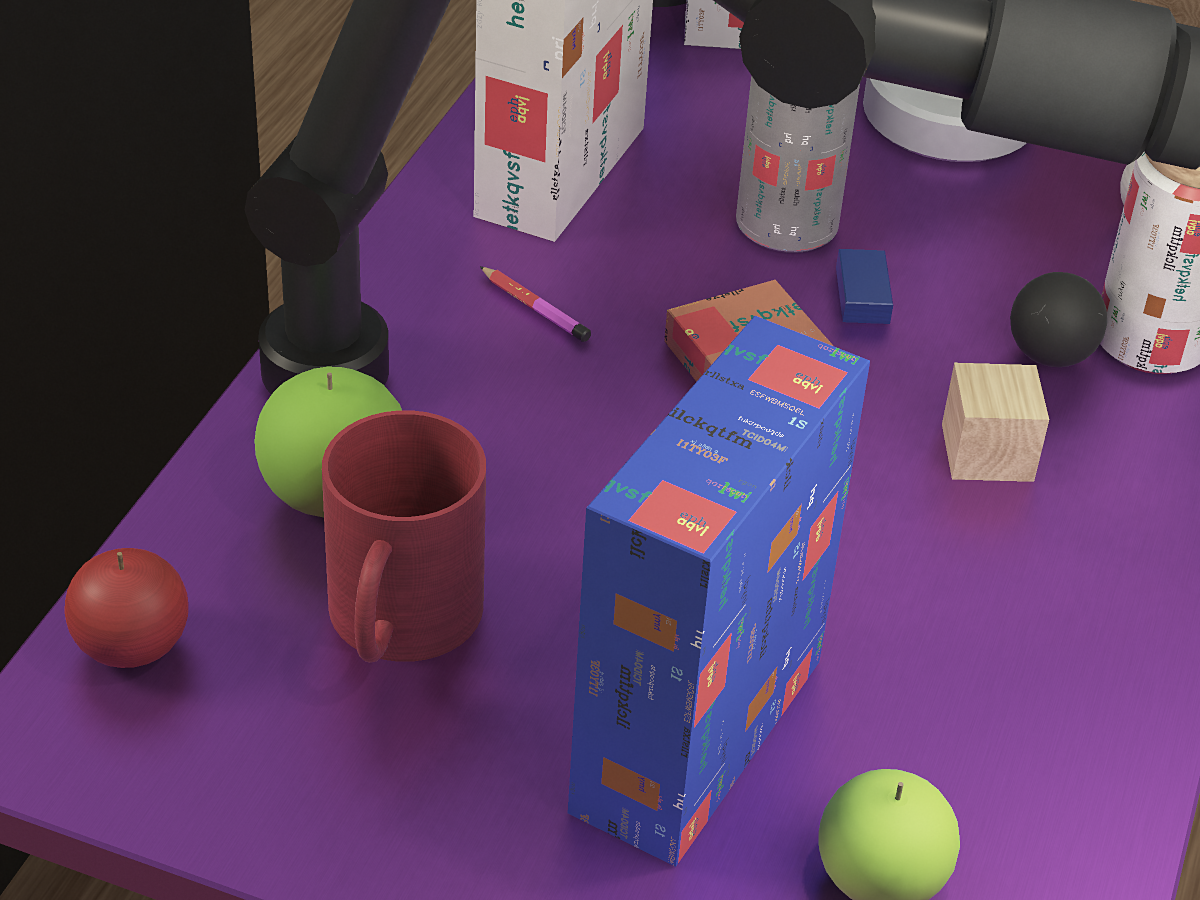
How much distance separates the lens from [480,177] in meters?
1.400

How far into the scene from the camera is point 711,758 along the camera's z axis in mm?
1033

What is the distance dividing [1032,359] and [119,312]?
82.0cm

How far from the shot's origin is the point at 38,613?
1.837 m

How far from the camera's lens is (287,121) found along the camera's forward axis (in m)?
2.804

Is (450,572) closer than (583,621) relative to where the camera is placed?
No

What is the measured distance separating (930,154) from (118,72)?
2.091ft

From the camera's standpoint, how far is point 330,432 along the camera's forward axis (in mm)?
1163

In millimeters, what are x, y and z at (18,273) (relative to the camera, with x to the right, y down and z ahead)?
(-431, -131, 1654)

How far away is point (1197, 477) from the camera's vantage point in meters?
1.273

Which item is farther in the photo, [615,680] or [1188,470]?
[1188,470]

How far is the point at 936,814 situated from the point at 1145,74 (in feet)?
1.116

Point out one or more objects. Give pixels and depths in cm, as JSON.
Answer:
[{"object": "box", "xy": [710, 584], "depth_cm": 92.6}, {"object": "block", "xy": [864, 286], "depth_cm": 136.4}]

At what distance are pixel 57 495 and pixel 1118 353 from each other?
894 millimetres

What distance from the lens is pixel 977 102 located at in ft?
3.121

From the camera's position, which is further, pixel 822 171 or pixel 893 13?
pixel 822 171

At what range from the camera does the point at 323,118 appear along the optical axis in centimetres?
115.4

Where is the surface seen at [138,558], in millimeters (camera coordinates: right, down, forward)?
(-229, 54, 1108)
